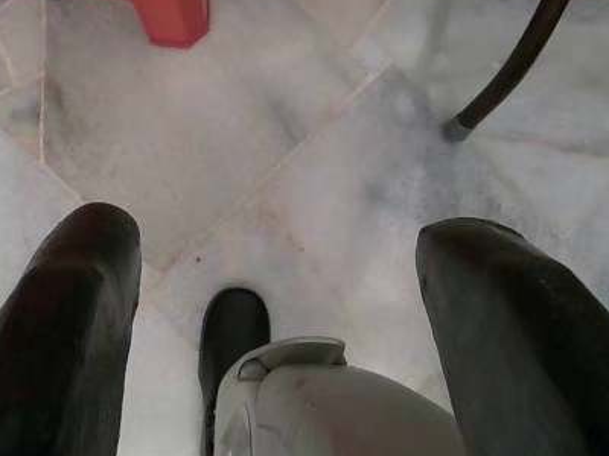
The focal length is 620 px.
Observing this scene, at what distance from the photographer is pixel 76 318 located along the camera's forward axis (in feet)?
0.217

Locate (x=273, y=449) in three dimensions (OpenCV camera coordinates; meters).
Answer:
(-0.012, 0.084, 0.240)

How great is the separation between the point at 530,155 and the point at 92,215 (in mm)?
661

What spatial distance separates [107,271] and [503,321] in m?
0.050

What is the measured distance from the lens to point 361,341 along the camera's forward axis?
0.653 meters

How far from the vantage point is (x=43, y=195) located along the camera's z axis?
23.80 inches

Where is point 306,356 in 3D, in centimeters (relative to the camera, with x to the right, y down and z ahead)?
(0.0, 6.5, 32.2)

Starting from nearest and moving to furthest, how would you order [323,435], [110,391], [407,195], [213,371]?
1. [110,391]
2. [323,435]
3. [213,371]
4. [407,195]

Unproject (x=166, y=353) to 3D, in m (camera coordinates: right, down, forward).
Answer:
(-0.139, 0.126, 0.619)

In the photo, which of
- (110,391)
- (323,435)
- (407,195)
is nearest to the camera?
(110,391)

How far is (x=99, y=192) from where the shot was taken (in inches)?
24.15

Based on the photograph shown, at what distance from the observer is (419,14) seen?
26.53 inches

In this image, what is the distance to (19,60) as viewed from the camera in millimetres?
603

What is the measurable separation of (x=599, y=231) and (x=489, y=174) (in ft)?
0.443

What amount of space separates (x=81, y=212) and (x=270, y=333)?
54.6 cm

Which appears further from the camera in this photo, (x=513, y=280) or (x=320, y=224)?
(x=320, y=224)

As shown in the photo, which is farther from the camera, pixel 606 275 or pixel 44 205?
pixel 606 275

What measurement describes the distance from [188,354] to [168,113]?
24.8 cm

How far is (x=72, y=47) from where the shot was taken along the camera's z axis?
24.09 inches

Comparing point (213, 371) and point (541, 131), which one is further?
point (541, 131)

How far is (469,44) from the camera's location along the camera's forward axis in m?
0.682

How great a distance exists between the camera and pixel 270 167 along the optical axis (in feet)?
2.112

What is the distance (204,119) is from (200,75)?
4.7 centimetres
